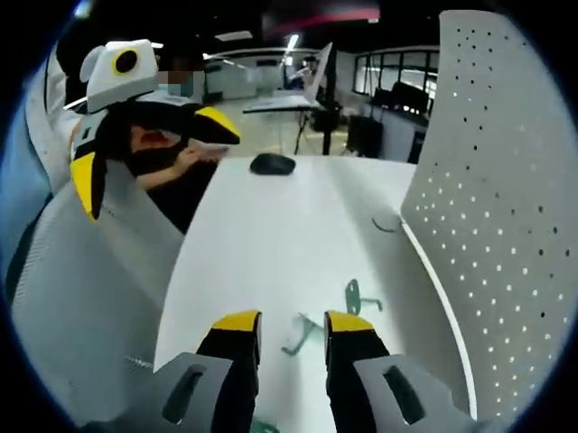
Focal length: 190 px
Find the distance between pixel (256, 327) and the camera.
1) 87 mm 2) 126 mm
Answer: 1
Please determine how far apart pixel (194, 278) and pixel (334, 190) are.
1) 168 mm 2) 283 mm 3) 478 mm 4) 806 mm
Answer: 2
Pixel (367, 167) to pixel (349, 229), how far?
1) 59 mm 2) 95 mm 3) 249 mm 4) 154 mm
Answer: 3
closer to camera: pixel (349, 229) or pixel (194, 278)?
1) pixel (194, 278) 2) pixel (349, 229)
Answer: 1
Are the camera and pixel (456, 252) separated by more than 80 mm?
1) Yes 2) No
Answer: 1
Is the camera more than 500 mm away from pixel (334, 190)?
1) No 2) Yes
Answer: 1
